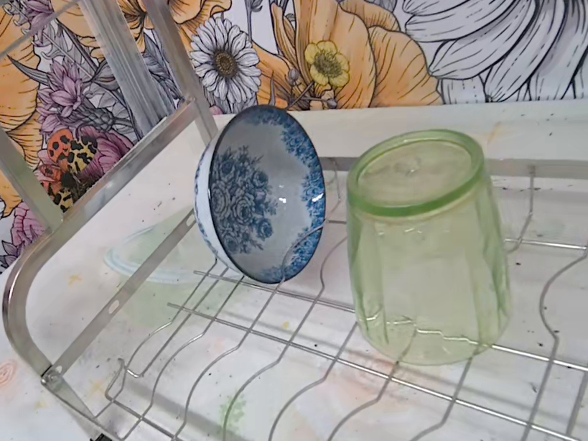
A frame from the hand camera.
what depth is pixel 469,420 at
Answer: 29.8 cm.
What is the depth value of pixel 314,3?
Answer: 61.5 cm.
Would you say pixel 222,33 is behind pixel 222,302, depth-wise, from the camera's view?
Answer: Yep.
